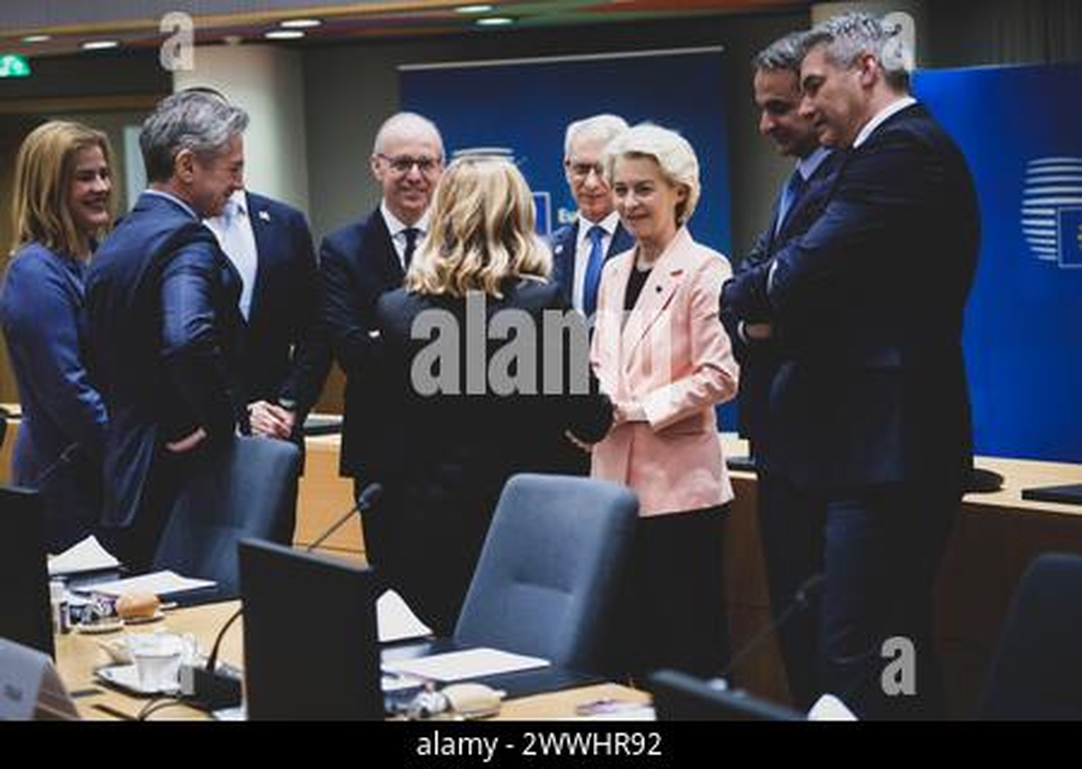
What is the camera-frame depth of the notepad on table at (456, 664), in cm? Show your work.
Edges: (382, 669), (549, 662)
Real span across the line of sight ≈ 28.0 cm
Span in the image = √((549 - 382)² + (669 - 662)²) = 167 px
Focal length ≈ 1840 px
Distance = focal length · real span / span in the image = 1840 · 28.0 / 167 = 308.5 cm
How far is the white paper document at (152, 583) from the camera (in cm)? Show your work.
Edges: (87, 590), (216, 583)
Real span across the line of sight ≈ 27.0 cm
Span in the image = √((216 - 87)² + (590 - 583)²) = 129 px
Distance = focal length · real span / span in the image = 1840 · 27.0 / 129 = 385.1 cm
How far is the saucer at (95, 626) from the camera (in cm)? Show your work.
Edges: (73, 631), (124, 623)
Real span across the line of sight ≈ 9.7 cm
Span in the image = √((124 - 73)² + (631 - 623)²) = 52 px
Distance = focal length · real span / span in the image = 1840 · 9.7 / 52 = 343.2 cm
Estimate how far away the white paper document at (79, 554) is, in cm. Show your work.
Edges: (48, 569), (117, 559)
Real span across the line of sight ≈ 15.5 cm
Span in the image = √((117 - 48)² + (569 - 559)²) = 70 px
Distance = focal length · real span / span in the image = 1840 · 15.5 / 70 = 407.4 cm
